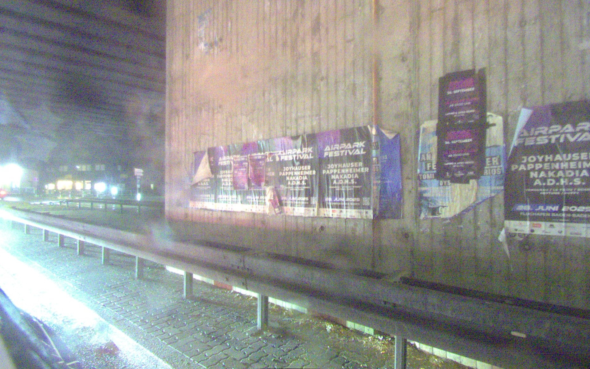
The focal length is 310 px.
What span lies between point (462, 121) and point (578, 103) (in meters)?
0.64

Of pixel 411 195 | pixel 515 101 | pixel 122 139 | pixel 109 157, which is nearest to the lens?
pixel 515 101

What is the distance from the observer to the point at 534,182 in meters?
2.02

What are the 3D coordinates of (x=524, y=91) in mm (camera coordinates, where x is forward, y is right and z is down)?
(2071, 1580, -601)

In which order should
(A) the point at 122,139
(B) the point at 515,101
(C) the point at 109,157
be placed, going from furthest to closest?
(C) the point at 109,157
(A) the point at 122,139
(B) the point at 515,101

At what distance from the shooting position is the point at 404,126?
2.63 meters

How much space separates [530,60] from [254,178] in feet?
8.87

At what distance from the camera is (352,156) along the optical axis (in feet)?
9.40

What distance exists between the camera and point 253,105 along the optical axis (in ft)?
12.3

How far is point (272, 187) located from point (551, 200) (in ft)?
7.95

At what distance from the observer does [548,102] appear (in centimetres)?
199

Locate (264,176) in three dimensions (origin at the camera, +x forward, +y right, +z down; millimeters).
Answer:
(3587, -306, -74)

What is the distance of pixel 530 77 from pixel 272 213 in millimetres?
2510

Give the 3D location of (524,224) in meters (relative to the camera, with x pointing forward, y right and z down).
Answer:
(2.05, 1.57, 0.27)

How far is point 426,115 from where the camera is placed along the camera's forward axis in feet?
8.10

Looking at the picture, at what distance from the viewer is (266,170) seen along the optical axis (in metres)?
3.57

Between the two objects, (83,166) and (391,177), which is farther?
(83,166)

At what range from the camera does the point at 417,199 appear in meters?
2.53

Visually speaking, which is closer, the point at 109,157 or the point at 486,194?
the point at 486,194

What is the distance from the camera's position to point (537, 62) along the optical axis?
6.63 ft

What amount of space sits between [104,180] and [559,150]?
2572 inches

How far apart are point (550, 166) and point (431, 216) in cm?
80

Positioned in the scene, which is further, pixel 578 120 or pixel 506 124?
pixel 506 124
